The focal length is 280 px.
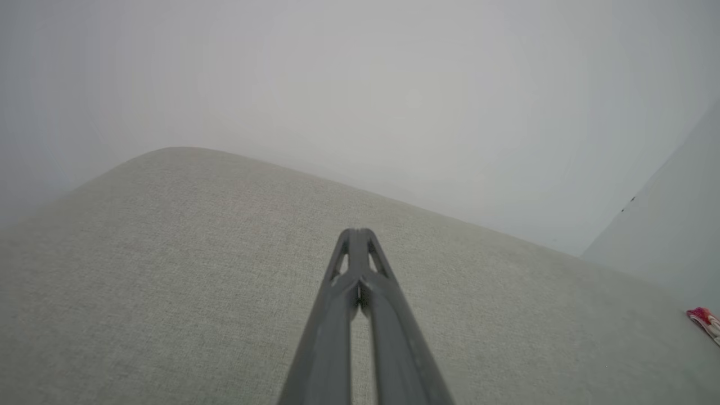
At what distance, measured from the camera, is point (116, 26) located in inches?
18.06

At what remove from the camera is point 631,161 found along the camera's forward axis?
0.630 m

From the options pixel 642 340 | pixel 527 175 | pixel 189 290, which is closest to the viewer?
pixel 189 290

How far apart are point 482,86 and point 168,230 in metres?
0.565

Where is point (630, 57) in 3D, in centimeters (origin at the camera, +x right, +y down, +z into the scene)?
(53.4, -27.2, 51.2)

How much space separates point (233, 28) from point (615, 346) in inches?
27.47

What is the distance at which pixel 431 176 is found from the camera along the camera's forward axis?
633 millimetres

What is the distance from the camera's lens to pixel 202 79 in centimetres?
51.7

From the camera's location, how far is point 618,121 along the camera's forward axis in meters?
0.581

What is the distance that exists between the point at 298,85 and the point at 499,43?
38.2 cm

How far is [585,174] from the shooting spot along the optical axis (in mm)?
645

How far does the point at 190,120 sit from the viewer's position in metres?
0.554

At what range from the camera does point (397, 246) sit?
1.085ft

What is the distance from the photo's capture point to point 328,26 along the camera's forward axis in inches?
18.86

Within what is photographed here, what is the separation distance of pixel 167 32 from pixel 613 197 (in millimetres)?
1049

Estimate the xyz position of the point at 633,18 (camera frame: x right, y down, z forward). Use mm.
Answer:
(504, -324, 471)

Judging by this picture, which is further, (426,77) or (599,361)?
(426,77)

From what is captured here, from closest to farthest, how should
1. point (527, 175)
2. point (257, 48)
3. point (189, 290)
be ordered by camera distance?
point (189, 290), point (257, 48), point (527, 175)

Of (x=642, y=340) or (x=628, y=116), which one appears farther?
(x=628, y=116)

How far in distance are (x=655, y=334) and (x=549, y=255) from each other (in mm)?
140

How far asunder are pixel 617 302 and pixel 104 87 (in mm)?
904

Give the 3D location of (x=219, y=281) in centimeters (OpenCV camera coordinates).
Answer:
(-11.9, 7.4, 23.4)

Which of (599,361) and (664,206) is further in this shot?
(664,206)
